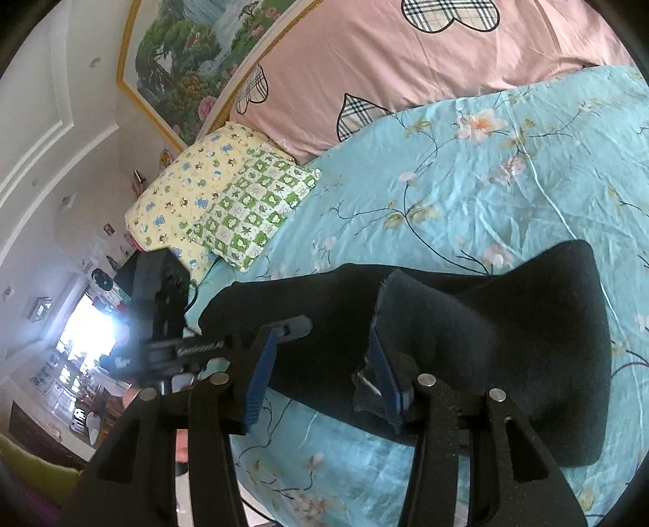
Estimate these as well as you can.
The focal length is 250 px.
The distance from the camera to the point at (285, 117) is 63.2 cm.
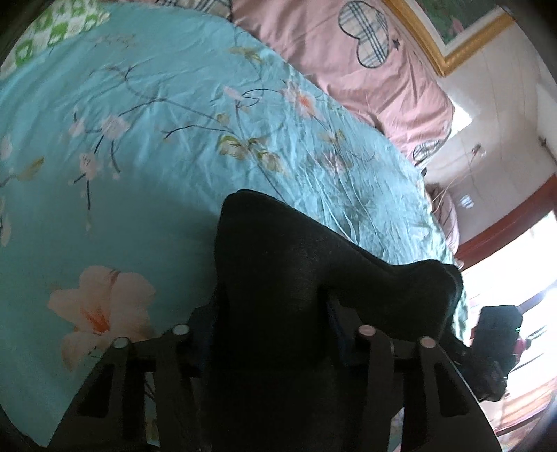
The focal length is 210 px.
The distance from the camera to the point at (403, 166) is 61.6 cm.
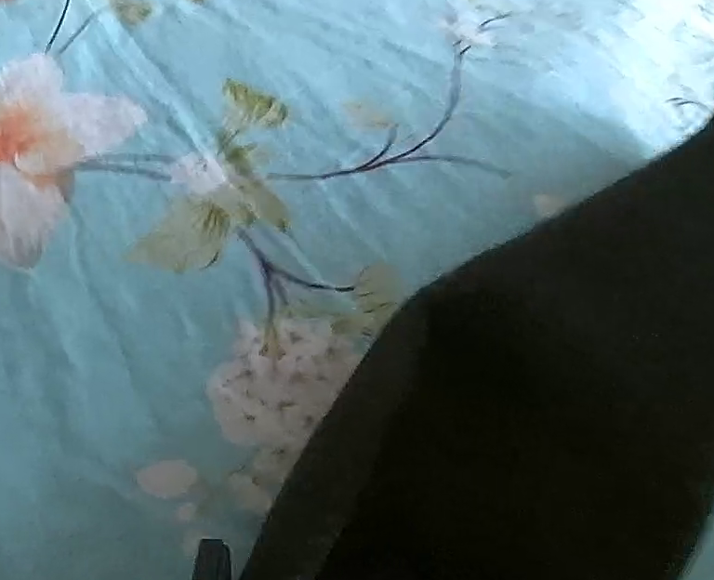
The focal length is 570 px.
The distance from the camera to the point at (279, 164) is 19.7 cm.
